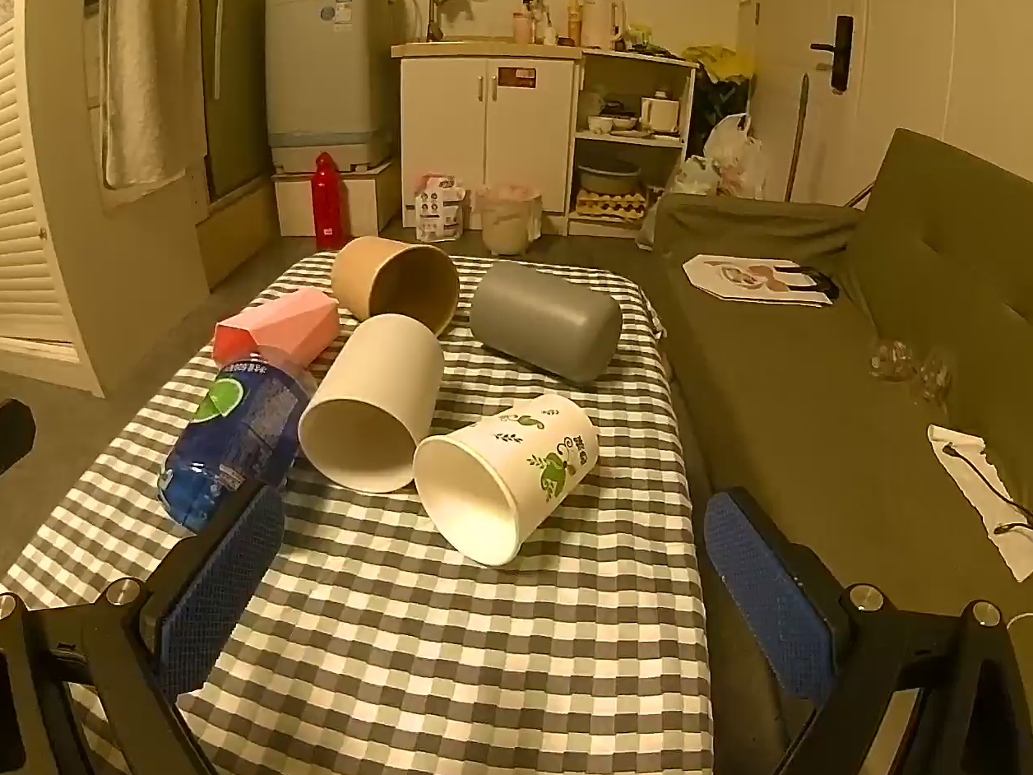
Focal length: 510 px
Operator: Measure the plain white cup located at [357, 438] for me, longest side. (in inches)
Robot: about 4.5 in
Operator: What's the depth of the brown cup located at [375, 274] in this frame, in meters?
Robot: about 0.374 m
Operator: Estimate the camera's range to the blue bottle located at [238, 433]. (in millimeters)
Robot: about 231 mm
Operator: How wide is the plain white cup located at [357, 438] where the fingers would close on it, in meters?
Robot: about 0.064 m
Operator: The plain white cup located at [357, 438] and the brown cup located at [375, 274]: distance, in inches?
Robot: about 5.4 in
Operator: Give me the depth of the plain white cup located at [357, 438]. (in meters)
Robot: about 0.290 m
